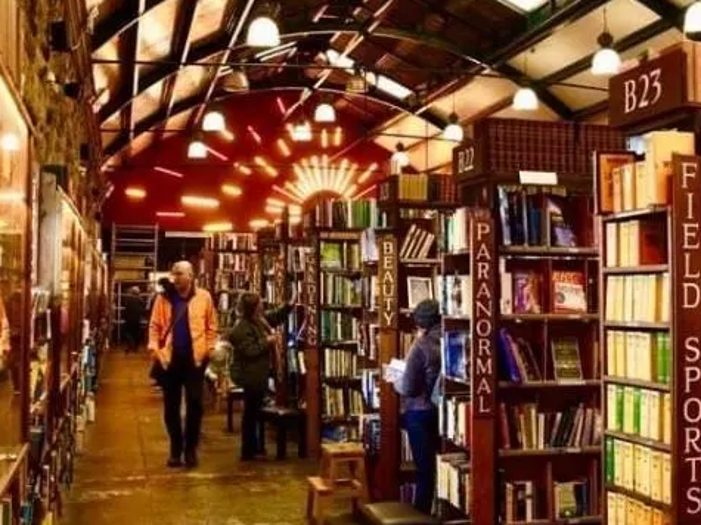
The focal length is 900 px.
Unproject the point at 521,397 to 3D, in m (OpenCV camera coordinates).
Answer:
(1.02, 0.80, 5.33)

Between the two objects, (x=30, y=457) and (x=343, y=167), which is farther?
(x=343, y=167)

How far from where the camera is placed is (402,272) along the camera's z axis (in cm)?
708

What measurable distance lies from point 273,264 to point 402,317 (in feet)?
18.1

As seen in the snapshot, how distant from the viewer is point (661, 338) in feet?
11.8

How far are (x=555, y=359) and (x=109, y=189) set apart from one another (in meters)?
16.6

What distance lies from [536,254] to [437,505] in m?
1.90

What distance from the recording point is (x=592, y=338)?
5.40 meters

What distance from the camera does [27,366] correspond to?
403 centimetres

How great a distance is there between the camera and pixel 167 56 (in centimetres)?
1284

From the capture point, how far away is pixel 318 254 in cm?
914

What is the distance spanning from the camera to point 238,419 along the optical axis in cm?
1206

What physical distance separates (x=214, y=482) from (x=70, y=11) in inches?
162

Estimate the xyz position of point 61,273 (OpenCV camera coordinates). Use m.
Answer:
(-1.83, 0.07, 5.81)

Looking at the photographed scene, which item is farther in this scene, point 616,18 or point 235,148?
point 235,148

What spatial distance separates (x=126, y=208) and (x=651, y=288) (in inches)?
734

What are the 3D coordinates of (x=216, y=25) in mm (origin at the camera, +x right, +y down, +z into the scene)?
(-1892, -3349, 12855)

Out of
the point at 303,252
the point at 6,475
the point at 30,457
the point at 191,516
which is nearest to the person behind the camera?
the point at 6,475

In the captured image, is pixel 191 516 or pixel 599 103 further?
pixel 599 103

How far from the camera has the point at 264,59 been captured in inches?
681

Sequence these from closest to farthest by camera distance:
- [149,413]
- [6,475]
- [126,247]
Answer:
[6,475] → [149,413] → [126,247]

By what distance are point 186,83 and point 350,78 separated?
3666mm

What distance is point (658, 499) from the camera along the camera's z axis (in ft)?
11.8
